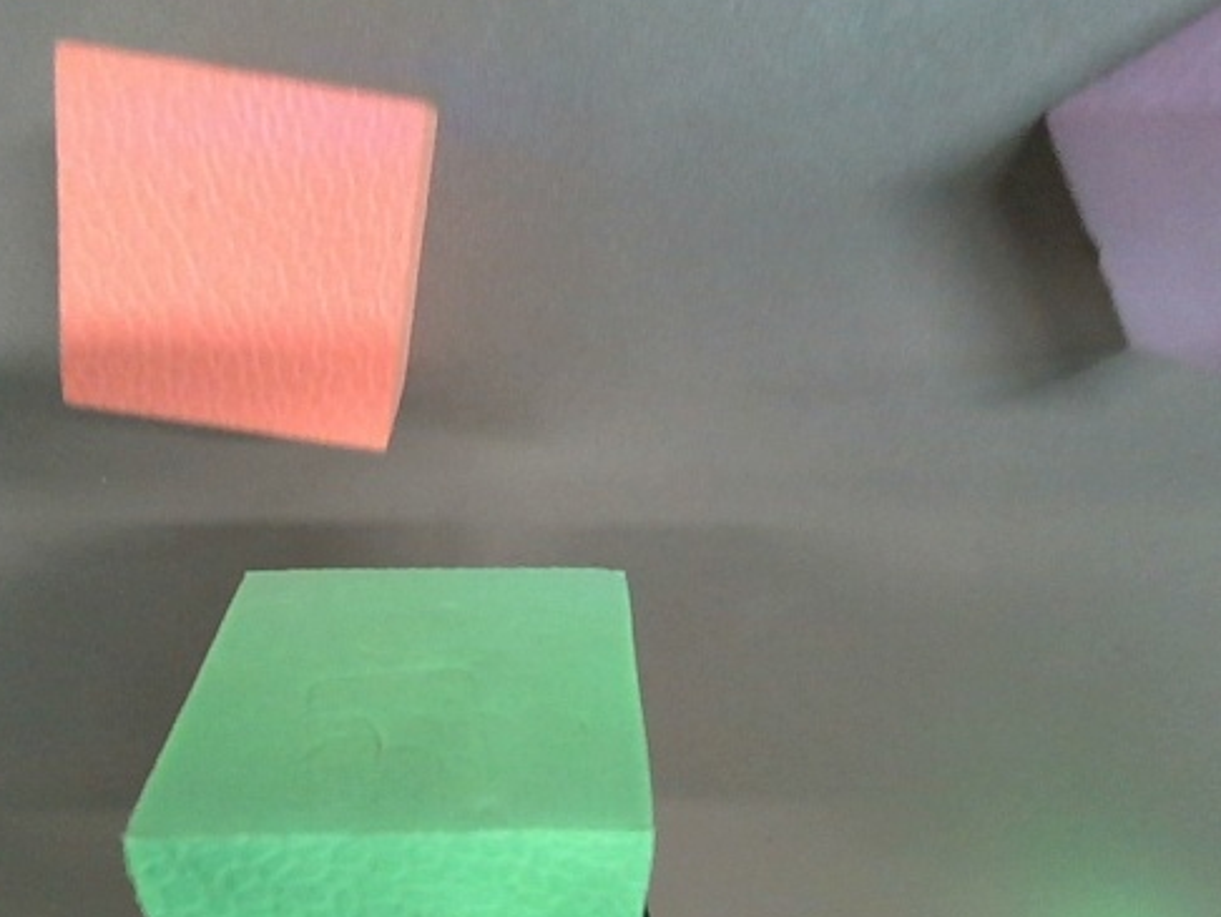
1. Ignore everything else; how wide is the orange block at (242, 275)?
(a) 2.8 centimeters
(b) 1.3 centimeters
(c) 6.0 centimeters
c
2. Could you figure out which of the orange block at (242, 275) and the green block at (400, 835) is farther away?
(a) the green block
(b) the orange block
b
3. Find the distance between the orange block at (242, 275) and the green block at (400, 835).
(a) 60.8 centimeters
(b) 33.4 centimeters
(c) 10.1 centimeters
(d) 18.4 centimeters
c
